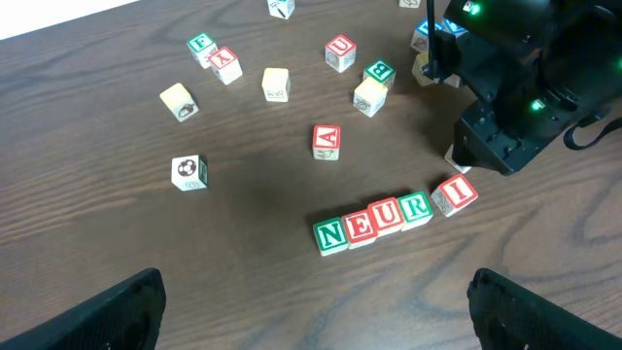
### Going from the bottom of the image toward the top, which do you get to later: the cube at pixel (189, 168) or the green block at pixel (328, 231)?
the cube

### If a flashlight at the green block at pixel (328, 231) were aimed straight at the cube at pixel (189, 168), which way across the photo would its beam point, left or right?
left

### If someone pokes the right side of the cube at pixel (189, 168) from the camera's perspective, does it slide farther or closer with respect to the green block at pixel (328, 231)?
farther

### With image rows numbered from the top starting at zero, is the row number of the green block at pixel (328, 231) larger than that of the cube at pixel (189, 168)?
yes

